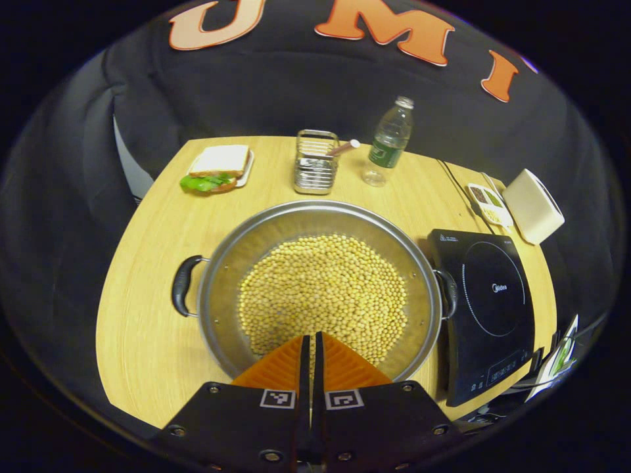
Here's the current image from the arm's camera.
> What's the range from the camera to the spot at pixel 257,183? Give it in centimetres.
From where the picture was taken, the spot at pixel 257,183 is about 36 centimetres away.
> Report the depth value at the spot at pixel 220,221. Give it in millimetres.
In this image, the depth of the spot at pixel 220,221 is roughly 298 millimetres.
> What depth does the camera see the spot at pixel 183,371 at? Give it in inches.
In camera coordinates, the spot at pixel 183,371 has a depth of 6 inches.
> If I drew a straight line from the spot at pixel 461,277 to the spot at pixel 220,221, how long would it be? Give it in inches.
Taking depth into account, the spot at pixel 461,277 and the spot at pixel 220,221 are 14 inches apart.
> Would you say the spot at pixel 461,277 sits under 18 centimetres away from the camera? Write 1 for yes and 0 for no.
0
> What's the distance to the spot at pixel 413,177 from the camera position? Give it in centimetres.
The camera sees the spot at pixel 413,177 at a depth of 45 centimetres.
